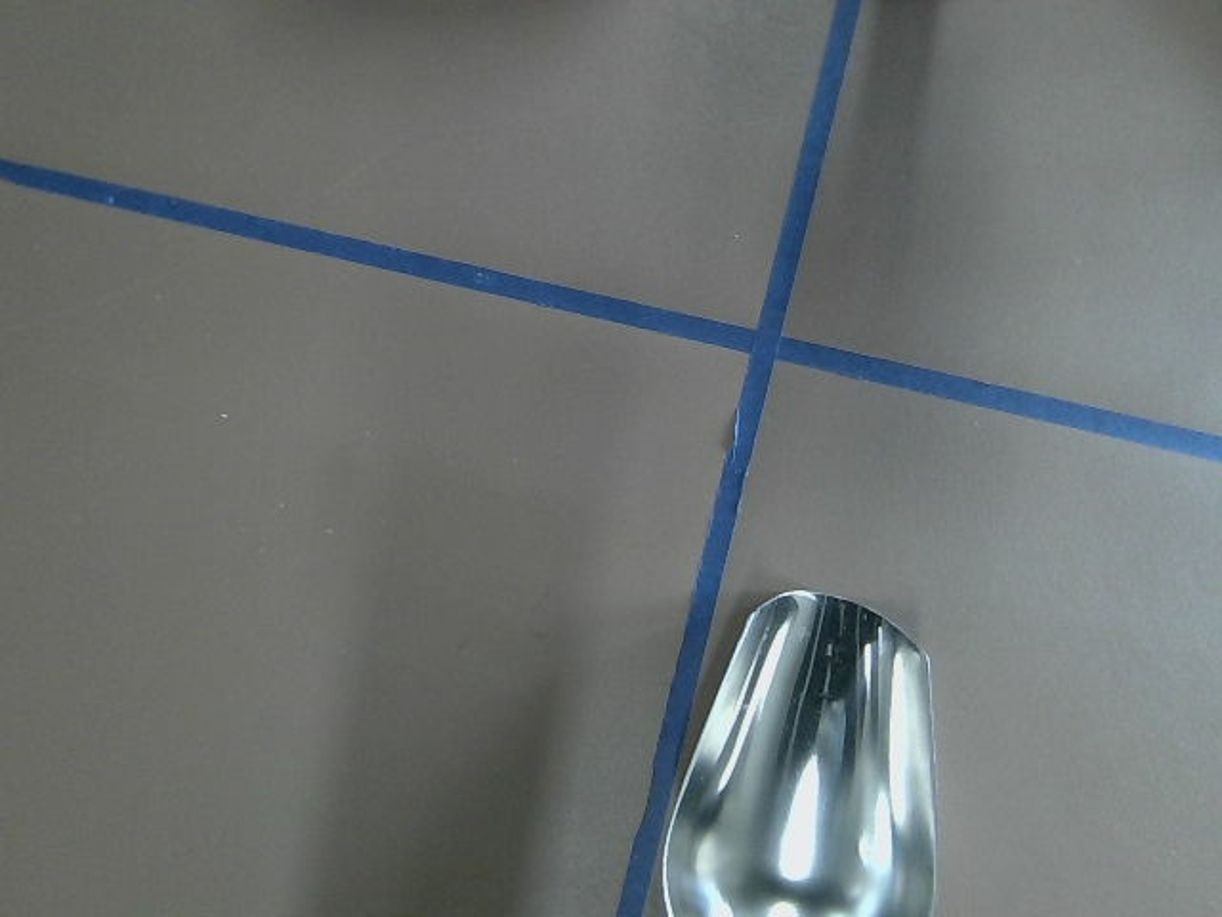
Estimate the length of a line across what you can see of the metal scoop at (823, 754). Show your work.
Physical size ~ 9.1 cm
Edges: (695, 754), (932, 754)
Size in the image = 932 - 695 = 237 px
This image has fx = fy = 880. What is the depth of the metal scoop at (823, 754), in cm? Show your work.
Distance = focal length * physical size / size in the image = 880 * 9.1 / 237 = 33.8 cm
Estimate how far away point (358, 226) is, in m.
0.375
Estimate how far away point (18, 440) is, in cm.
37.7
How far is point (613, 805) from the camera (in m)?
0.358
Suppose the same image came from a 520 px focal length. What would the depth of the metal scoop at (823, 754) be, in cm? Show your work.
Distance = focal length * physical size / size in the image = 520 * 9.1 / 237 = 20.0 cm
